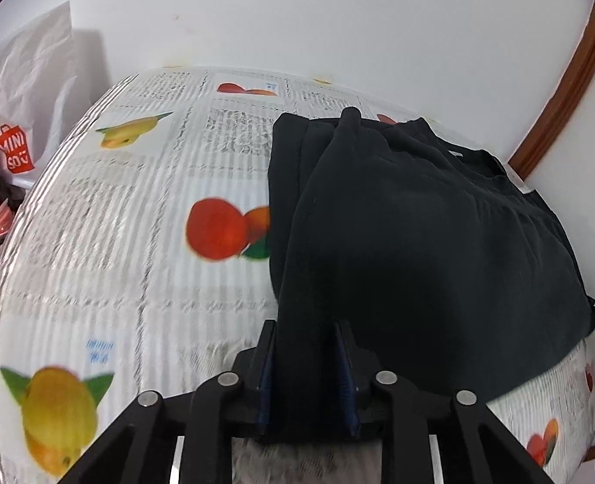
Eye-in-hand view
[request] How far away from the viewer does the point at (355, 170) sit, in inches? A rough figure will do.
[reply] The depth is 8 in.
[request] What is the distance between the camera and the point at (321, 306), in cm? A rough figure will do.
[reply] Estimated at 13 cm.
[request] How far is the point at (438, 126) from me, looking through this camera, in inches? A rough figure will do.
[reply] Its depth is about 18 in.
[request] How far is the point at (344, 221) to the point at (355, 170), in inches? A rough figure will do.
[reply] My estimate is 2 in.
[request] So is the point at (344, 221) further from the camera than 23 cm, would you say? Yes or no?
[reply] No.
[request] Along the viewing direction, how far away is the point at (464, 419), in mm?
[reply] Depth: 51 mm.
